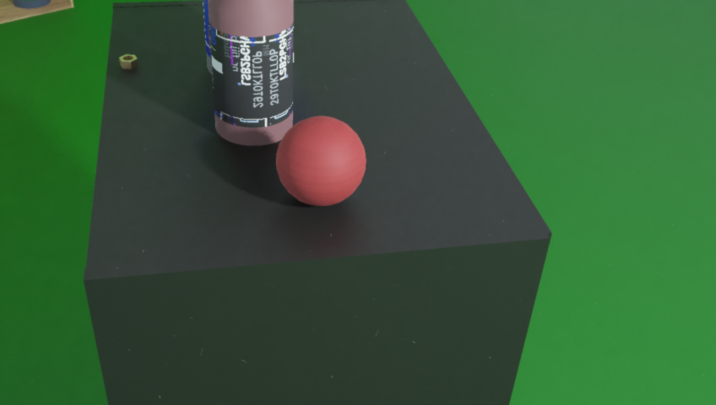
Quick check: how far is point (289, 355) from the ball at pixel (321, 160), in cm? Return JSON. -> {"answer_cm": 13.1}
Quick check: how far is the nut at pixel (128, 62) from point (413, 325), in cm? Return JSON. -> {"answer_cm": 32.1}
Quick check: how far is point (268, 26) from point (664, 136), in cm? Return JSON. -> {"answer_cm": 175.8}
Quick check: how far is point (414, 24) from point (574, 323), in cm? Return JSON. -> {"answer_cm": 89.9}
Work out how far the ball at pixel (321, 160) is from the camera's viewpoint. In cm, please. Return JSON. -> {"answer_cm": 47.8}
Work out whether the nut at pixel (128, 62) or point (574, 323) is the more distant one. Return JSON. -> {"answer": "point (574, 323)"}
